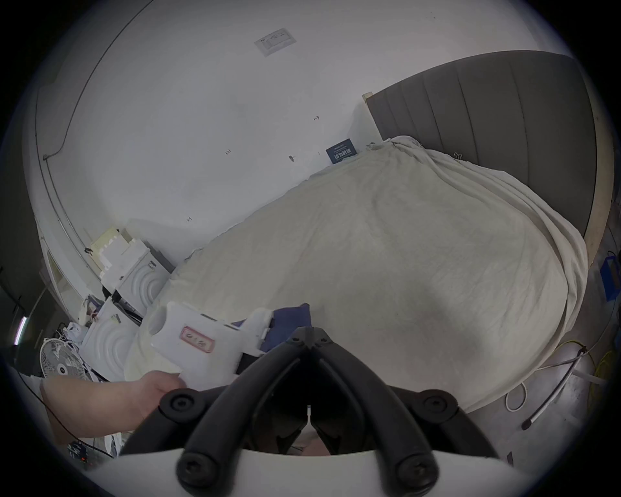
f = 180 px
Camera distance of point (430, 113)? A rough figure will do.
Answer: 38 cm.
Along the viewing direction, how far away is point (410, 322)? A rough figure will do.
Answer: 23 cm.
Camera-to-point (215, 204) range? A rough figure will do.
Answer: 126 cm.
